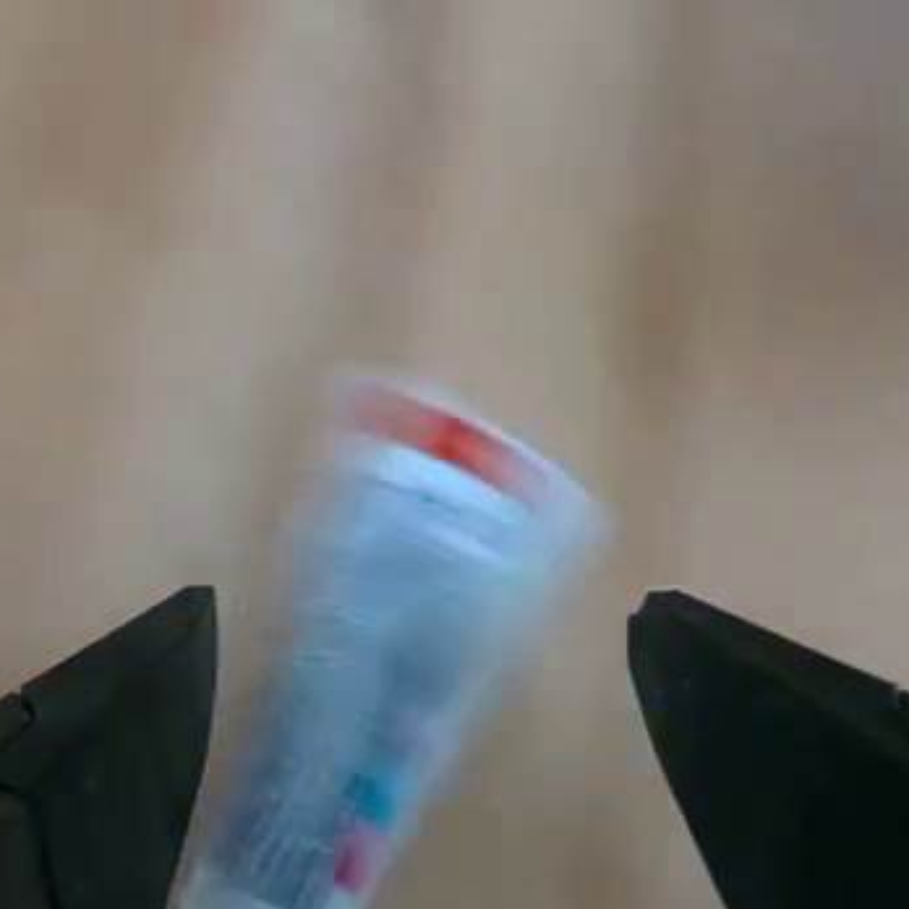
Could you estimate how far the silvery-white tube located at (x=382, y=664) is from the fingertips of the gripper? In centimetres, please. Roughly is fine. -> 1 centimetre
